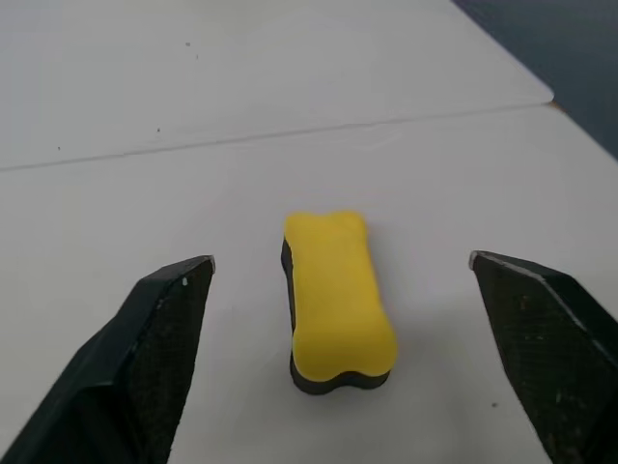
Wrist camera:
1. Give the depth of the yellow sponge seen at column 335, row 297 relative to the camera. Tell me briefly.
The yellow sponge seen at column 335, row 297 appears at a camera distance of 14.0 centimetres.
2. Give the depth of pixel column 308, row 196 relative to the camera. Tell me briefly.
Pixel column 308, row 196 appears at a camera distance of 20.1 centimetres.
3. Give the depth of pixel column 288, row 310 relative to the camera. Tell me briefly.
Pixel column 288, row 310 appears at a camera distance of 15.5 centimetres.
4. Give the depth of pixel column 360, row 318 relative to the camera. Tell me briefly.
Pixel column 360, row 318 appears at a camera distance of 13.5 centimetres.
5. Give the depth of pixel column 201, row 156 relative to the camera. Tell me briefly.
Pixel column 201, row 156 appears at a camera distance of 22.1 centimetres.
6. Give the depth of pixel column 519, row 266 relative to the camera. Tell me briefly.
Pixel column 519, row 266 appears at a camera distance of 8.3 centimetres.
